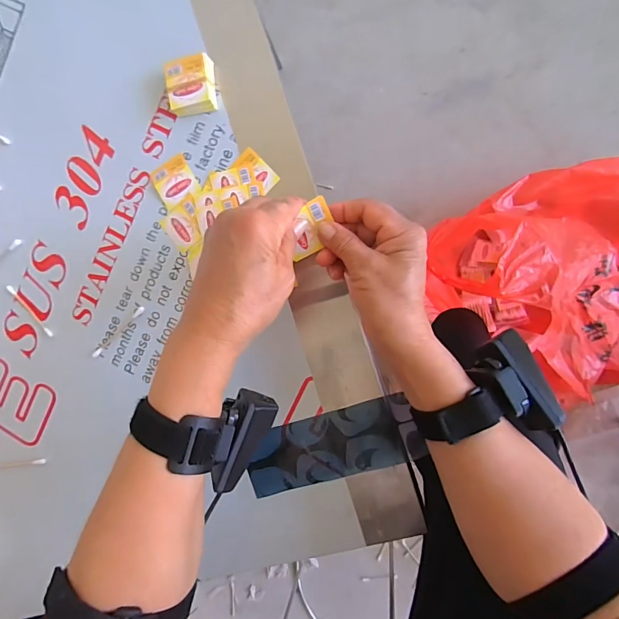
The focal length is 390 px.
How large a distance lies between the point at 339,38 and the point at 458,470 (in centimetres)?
83.4

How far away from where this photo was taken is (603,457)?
59.1 cm

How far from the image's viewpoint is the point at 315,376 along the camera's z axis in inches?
14.06

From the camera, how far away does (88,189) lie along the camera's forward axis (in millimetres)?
392

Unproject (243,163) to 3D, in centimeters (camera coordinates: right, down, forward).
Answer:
(-6.2, -13.6, 36.2)

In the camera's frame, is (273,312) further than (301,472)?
No

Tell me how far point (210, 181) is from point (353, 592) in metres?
0.841

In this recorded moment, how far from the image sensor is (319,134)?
0.786m

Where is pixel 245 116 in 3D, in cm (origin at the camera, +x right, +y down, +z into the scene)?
(-6.0, -18.0, 36.3)

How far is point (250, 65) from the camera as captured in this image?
35.6cm

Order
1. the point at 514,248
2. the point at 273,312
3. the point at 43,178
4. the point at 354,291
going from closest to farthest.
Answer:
the point at 273,312 < the point at 354,291 < the point at 43,178 < the point at 514,248

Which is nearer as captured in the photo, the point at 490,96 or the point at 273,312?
the point at 273,312

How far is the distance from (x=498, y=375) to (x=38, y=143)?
478 mm

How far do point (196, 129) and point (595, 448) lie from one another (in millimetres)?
710

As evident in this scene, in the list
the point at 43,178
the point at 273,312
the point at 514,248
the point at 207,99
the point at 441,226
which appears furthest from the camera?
the point at 441,226

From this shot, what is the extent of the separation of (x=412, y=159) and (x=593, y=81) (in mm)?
342

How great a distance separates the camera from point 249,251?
0.788 feet

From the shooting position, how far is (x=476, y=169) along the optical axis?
0.756 meters

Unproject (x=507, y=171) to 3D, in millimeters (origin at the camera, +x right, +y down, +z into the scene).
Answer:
(377, -262, 742)

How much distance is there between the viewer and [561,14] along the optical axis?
0.714 m

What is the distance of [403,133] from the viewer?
2.549 feet

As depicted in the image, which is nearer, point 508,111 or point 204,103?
point 204,103

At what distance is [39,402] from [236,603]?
2.325ft
